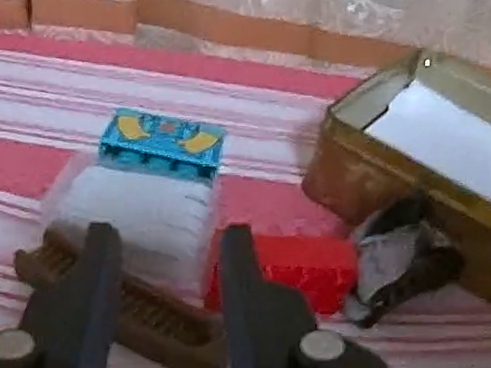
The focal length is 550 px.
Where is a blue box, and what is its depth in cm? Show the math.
Position in the image: (160, 146)
Edges: (102, 133), (221, 156)
Apparent size = sqrt((221 - 102)^2 + (156 - 133)^2) = 121 px
Physical size ≈ 6.3 cm
Depth = focal length * physical size / apparent size = 550 * 6.3 / 121 = 28.6 cm
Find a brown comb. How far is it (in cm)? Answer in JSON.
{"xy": [158, 315], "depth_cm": 20.9}
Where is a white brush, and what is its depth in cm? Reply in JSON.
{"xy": [135, 202], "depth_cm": 26.0}
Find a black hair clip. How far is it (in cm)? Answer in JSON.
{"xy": [402, 271], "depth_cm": 22.5}
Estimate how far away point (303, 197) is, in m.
0.315
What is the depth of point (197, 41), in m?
0.487
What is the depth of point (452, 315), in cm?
23.8
